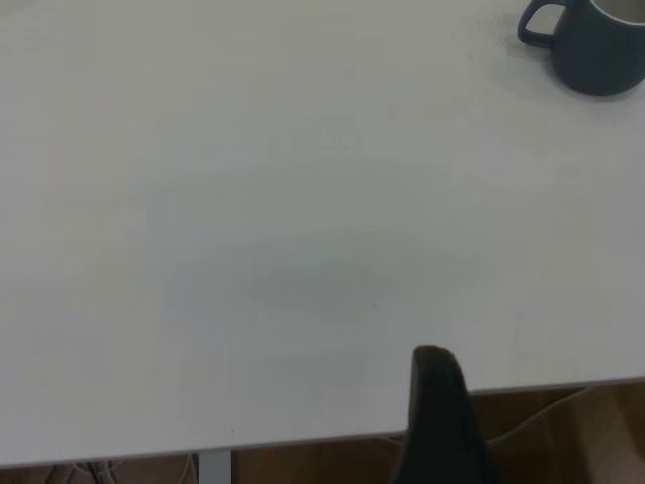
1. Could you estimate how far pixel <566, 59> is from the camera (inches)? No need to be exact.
22 inches.
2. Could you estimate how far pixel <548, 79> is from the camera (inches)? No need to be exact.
23 inches.
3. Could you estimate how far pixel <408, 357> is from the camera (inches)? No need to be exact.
5 inches.
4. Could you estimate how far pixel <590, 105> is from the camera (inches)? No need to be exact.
22 inches.
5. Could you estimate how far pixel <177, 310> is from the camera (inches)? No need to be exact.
19 inches.
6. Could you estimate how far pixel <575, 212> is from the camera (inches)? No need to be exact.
21 inches.
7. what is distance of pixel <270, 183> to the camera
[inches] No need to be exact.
21 inches.
